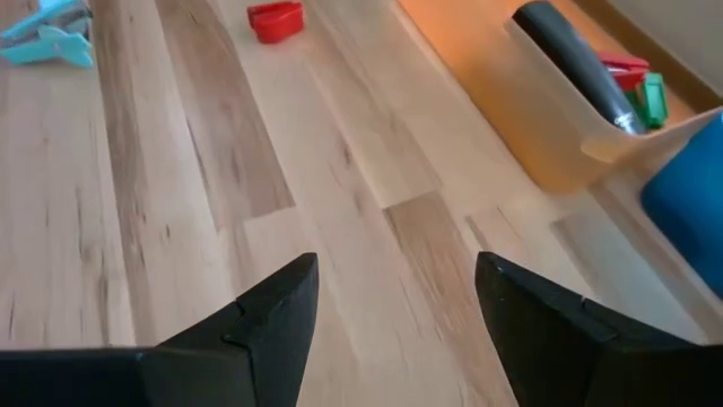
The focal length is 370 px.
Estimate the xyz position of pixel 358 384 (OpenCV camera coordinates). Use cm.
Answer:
(-0.4, 8.2, 16.5)

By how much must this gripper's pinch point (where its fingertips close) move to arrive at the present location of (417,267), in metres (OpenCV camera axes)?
(0.017, 0.016, 0.088)

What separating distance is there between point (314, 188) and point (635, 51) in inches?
12.18

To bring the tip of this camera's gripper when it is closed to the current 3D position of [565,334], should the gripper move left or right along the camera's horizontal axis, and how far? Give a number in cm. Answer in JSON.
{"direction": "right", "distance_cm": 2.6}

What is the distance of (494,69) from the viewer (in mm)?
235

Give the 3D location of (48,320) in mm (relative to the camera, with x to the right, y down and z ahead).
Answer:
(-142, 52, 162)

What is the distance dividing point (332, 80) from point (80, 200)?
16.7 centimetres

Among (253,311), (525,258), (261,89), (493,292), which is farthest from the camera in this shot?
(261,89)

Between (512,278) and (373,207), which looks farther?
(373,207)

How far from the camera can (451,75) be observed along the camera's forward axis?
278 mm

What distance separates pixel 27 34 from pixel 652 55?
0.462 metres

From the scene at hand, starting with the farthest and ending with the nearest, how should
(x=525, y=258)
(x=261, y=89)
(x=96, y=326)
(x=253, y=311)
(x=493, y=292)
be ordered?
(x=261, y=89)
(x=525, y=258)
(x=96, y=326)
(x=493, y=292)
(x=253, y=311)

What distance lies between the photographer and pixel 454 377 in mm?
171

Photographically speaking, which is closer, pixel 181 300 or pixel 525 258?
pixel 181 300

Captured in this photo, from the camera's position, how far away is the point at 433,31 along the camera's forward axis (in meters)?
0.291

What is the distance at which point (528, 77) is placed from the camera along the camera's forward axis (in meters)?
0.209

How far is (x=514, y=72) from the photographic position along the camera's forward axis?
219 millimetres

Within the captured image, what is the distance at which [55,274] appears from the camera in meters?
0.172

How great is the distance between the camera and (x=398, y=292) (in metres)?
0.189

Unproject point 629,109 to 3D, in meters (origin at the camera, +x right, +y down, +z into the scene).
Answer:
(0.159, -0.057, 0.220)

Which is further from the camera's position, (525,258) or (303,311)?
(525,258)

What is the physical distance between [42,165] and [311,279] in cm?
19.9

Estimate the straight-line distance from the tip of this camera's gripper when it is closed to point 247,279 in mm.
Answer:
103

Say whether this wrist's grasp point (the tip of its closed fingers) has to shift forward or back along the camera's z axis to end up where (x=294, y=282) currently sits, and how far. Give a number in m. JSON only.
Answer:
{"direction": "back", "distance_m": 0.025}

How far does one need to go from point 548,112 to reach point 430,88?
9.1 cm

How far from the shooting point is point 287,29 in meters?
0.271

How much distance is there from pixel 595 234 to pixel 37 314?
294mm
